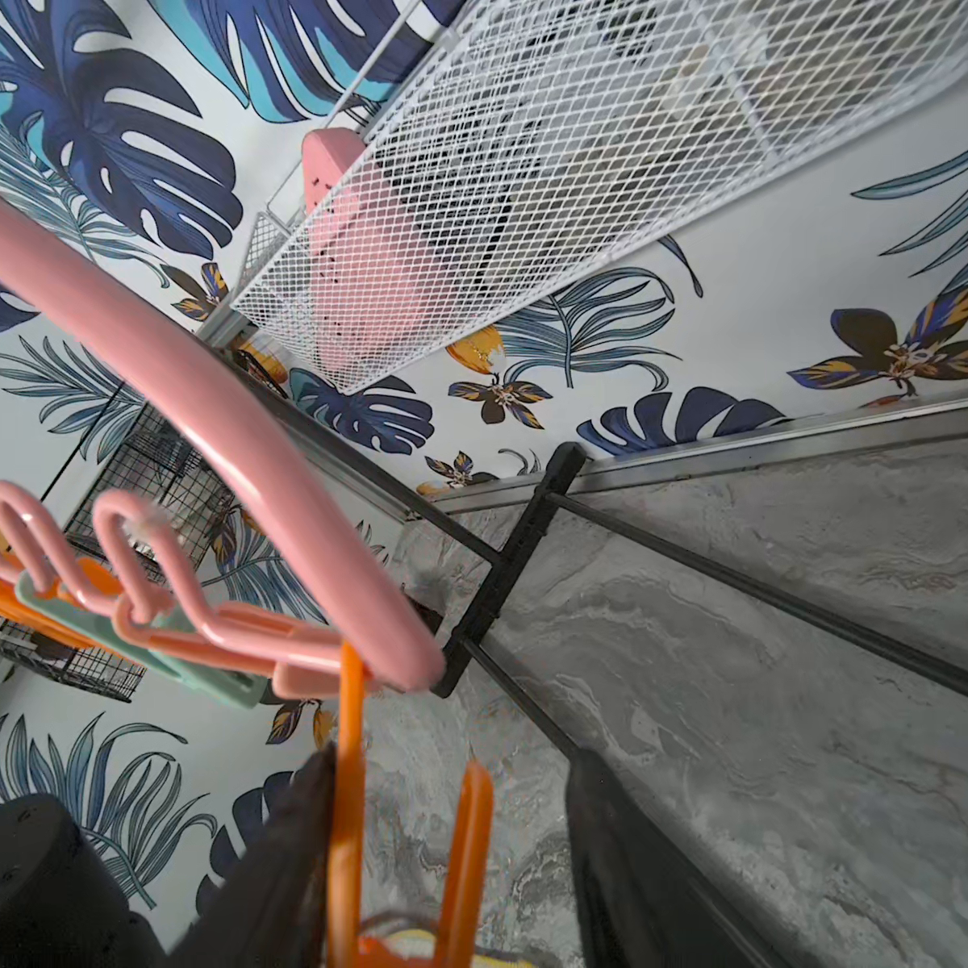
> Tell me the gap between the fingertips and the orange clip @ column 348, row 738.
~2.2 cm
